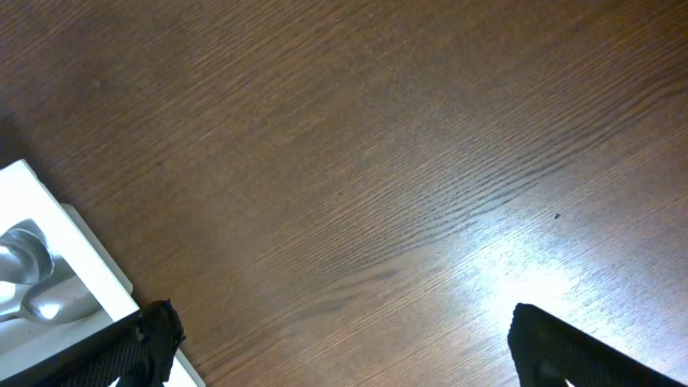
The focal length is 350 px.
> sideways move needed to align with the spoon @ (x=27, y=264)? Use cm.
Should be 21.9 cm left.
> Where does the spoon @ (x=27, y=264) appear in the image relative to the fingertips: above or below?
The spoon @ (x=27, y=264) appears above the fingertips in the image.
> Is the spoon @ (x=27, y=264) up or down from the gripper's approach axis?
It's down in the gripper's frame.
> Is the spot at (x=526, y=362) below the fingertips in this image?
Yes.
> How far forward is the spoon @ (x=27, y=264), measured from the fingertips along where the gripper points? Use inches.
Approx. 4.9 in.
